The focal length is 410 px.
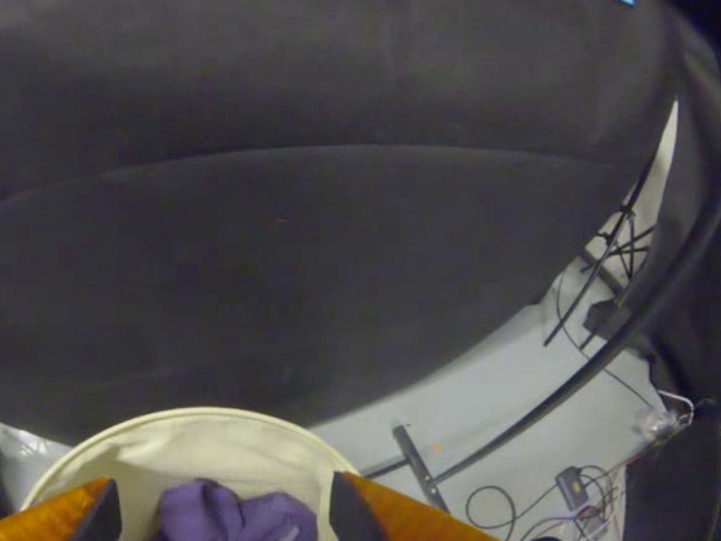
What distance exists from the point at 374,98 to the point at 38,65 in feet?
1.052

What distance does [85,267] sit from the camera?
0.381 metres

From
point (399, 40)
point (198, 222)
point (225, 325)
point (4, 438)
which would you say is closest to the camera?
point (399, 40)

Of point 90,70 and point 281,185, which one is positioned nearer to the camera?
point 90,70

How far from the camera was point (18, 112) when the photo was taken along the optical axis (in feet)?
0.798

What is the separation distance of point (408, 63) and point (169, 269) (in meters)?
0.379

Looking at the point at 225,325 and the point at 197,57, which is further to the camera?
the point at 225,325

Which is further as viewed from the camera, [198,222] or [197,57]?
[198,222]

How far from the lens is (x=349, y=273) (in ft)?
1.780

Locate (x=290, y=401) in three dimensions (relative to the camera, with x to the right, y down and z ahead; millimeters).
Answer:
(-128, 287, 735)

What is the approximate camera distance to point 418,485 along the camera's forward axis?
75.9cm

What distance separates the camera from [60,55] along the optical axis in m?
0.231

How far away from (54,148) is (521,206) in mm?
592

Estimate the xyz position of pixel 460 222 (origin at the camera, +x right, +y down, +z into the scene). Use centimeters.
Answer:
(14.3, -7.6, 54.8)

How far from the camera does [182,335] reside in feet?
1.678

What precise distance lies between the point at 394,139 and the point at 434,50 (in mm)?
128

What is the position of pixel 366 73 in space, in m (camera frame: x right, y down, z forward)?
(0.024, -0.221, 0.359)

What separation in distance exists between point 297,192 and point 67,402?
55.4 centimetres

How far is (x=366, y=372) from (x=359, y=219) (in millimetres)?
396

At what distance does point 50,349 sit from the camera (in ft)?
1.409

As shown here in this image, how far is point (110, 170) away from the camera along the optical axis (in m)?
0.325

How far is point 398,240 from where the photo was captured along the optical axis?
0.529 metres

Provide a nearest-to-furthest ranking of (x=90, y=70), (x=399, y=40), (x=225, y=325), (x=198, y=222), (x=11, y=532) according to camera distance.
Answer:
(x=11, y=532), (x=90, y=70), (x=399, y=40), (x=198, y=222), (x=225, y=325)
